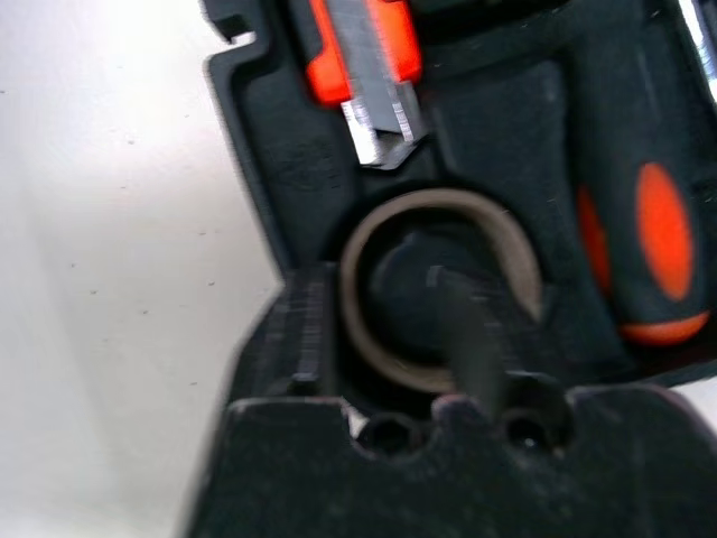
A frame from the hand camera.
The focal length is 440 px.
> Nearer to camera: the spot at pixel (x=180, y=103), or the spot at pixel (x=240, y=476)?
the spot at pixel (x=240, y=476)
> Give a pixel on the rounded screwdriver handle, and its distance along the optical axis in centimeters.
(x=660, y=252), 10.4 centimetres
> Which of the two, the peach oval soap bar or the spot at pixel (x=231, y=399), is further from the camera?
not found
> Distance of the spot at pixel (x=629, y=266) relative to the spot at pixel (x=154, y=513)?
approximately 14.8 centimetres
